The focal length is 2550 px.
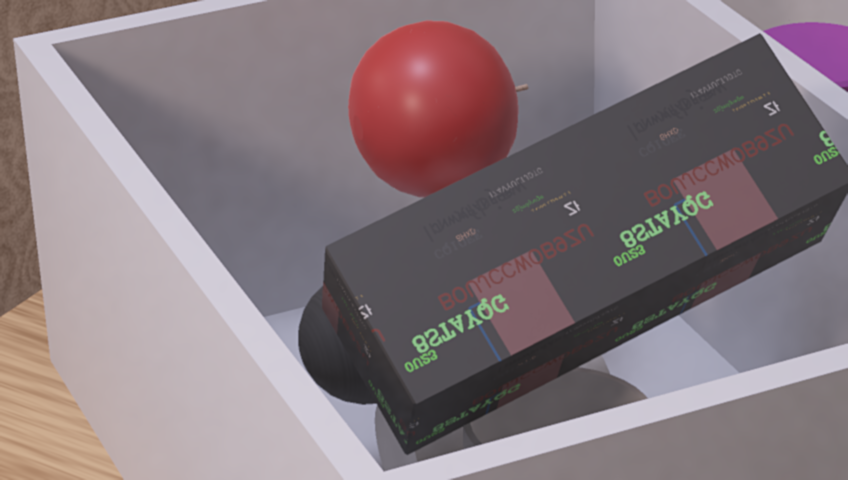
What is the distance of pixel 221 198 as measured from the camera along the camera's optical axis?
3.965ft

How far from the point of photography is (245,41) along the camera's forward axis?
1.176 meters

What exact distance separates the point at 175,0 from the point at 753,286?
527 mm

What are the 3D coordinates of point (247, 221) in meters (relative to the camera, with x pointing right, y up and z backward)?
(-0.085, 0.009, -1.220)

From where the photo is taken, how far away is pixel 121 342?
1081 mm

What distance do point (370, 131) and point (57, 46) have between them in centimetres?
15.0

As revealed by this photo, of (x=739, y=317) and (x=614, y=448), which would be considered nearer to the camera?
(x=614, y=448)

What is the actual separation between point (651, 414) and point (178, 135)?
1.275 ft

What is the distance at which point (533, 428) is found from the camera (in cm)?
105.1

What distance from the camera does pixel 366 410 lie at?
1.174m

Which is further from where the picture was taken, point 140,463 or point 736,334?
point 736,334

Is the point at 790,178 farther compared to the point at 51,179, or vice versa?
the point at 51,179

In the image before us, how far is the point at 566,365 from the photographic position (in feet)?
3.297

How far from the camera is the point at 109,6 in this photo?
59.83 inches

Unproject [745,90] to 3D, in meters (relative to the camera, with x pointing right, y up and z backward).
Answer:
(0.125, 0.058, -0.994)

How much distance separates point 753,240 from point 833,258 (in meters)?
0.114

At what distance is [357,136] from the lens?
1117 mm

